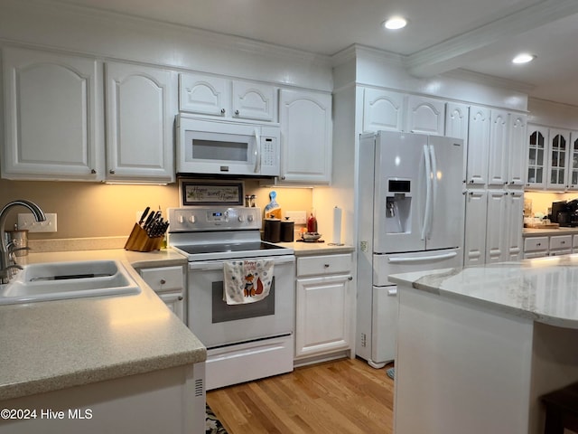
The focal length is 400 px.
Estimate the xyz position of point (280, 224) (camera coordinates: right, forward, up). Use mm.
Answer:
(-68, 3115, -60)

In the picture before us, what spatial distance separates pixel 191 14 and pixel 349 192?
63.1 inches

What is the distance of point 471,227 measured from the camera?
352 cm

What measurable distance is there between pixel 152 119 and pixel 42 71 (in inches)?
24.8

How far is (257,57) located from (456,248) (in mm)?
2140

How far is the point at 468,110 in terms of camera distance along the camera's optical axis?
137 inches

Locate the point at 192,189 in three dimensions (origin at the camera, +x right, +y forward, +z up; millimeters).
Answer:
(-701, 2883, 201)

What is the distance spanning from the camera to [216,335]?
2.49 m

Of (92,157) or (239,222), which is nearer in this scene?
(92,157)

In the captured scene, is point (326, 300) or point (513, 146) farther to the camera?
point (513, 146)

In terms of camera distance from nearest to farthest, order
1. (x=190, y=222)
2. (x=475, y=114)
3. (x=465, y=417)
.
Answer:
(x=465, y=417) < (x=190, y=222) < (x=475, y=114)

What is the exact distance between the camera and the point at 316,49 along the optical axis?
2949 mm

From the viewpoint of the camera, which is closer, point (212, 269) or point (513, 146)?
point (212, 269)

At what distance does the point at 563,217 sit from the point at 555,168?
0.57m

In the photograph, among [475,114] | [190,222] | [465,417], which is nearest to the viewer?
[465,417]

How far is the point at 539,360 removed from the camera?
49.9 inches

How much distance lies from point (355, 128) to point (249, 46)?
0.96 meters

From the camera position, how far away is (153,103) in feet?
8.30

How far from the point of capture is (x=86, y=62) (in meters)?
2.35

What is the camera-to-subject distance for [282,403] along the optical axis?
7.85 feet

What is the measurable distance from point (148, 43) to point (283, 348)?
2193 mm

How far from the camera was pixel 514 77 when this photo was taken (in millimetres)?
3523

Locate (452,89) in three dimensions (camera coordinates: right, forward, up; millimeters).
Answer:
(1392, 3377, 1091)
